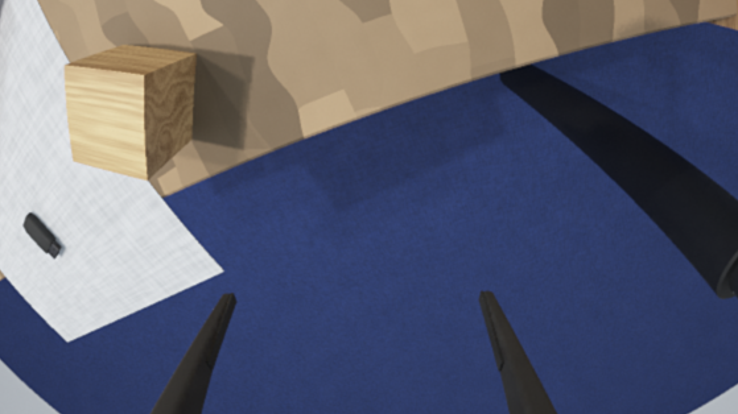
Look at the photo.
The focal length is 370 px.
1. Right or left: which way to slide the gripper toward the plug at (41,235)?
left
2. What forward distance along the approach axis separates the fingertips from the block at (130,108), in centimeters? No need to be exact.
5 centimeters
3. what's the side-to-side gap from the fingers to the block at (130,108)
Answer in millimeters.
100 millimeters to the left
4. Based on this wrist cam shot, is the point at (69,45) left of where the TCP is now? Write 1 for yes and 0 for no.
1
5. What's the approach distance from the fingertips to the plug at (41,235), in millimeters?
89 millimeters
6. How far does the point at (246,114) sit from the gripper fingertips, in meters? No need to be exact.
0.12 meters
